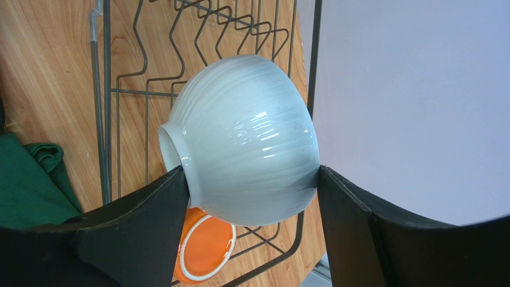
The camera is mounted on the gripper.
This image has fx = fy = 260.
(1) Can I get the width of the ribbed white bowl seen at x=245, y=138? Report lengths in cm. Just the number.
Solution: 7.2
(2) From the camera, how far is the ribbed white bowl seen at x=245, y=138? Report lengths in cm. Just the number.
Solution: 12.6
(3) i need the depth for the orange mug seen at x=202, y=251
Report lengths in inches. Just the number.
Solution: 9.9
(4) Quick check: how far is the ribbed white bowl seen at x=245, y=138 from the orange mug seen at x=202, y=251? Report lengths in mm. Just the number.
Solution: 173
